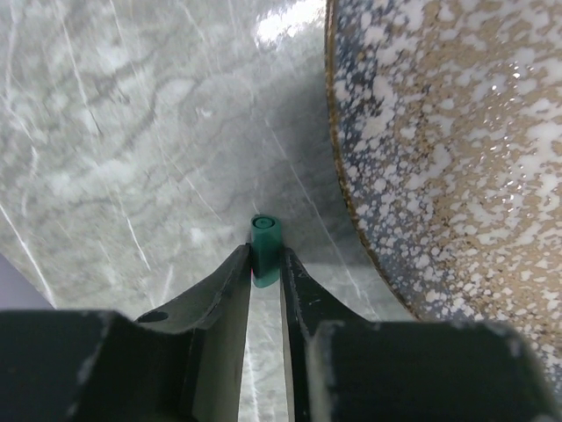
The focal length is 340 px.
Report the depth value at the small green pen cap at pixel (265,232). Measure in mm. 140 mm from the camera.
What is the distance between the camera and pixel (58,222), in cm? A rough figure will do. Approximately 18 cm.
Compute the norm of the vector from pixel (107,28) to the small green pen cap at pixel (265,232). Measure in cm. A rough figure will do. I get 9 cm.
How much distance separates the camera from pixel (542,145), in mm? Estimated at 97 mm.
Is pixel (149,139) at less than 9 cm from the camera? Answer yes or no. no
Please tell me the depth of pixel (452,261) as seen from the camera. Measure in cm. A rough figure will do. 12 cm.
